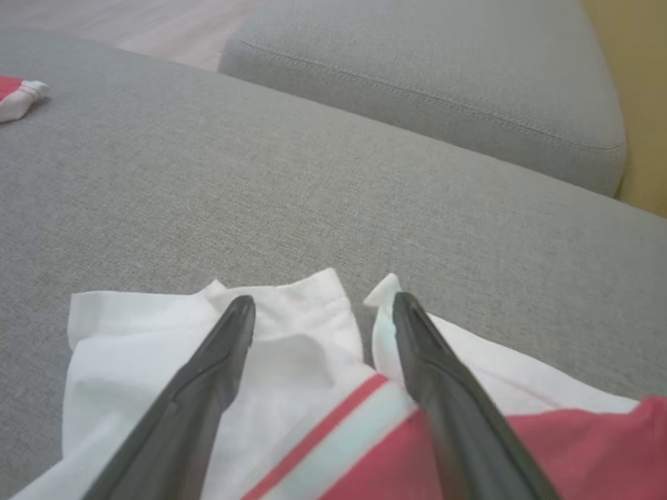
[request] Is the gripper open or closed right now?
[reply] The gripper is open, with a gap between its two fingers.
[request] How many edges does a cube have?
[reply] A cube has 12 edges.
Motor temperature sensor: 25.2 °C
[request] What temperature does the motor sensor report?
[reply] 25.2 °C
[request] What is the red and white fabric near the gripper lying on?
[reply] It is lying on a grey upholstered surface.
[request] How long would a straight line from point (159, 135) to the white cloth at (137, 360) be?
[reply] Between point (159, 135) and the white cloth at (137, 360), the distance is 17.2 cm.
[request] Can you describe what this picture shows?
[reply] A robot gripper's two dark fingers reach toward red and white fabric lying on a grey upholstered surface, with a grey cushion and something yellow in the background.
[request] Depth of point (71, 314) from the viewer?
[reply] The z-distance from the camera to point (71, 314) is 13.4 cm.
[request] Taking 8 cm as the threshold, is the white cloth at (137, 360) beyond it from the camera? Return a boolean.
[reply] true
